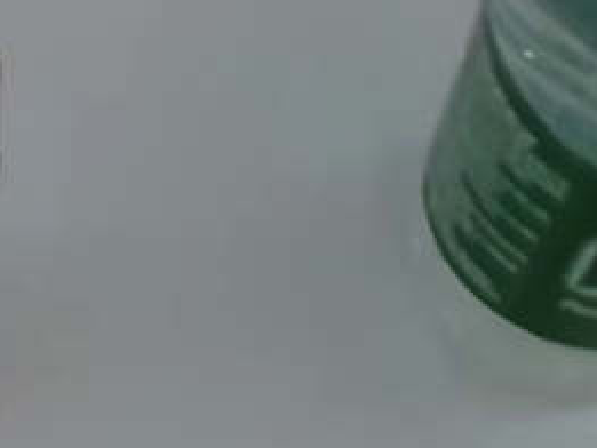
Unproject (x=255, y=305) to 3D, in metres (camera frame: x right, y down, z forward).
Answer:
(-0.008, 0.016, 0.264)

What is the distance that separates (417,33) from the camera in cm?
29.9

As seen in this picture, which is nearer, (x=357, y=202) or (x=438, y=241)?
(x=438, y=241)

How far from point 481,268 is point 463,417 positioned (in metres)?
0.039

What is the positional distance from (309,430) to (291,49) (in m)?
0.085

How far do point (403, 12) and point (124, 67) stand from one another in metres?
0.061

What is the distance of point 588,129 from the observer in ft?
0.610

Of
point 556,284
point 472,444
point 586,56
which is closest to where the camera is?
point 586,56

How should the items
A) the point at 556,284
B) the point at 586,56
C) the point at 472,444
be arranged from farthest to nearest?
the point at 472,444 > the point at 556,284 > the point at 586,56

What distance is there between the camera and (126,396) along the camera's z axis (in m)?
0.252

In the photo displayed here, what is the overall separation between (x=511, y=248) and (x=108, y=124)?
0.097 m

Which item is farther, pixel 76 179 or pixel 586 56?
pixel 76 179

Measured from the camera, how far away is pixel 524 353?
241mm

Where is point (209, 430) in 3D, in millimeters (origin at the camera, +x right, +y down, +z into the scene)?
(-16, 38, 251)

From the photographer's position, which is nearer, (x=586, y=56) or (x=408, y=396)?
(x=586, y=56)

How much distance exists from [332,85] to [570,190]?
0.100 meters

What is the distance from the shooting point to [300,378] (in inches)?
10.14

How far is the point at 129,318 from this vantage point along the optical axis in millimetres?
260

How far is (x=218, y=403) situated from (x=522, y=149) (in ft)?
0.274

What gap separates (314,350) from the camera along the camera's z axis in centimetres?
26.1

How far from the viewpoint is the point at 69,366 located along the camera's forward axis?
25.4 centimetres

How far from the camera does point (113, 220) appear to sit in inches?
10.62

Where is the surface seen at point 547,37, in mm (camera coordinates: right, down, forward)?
(33, -24, 184)
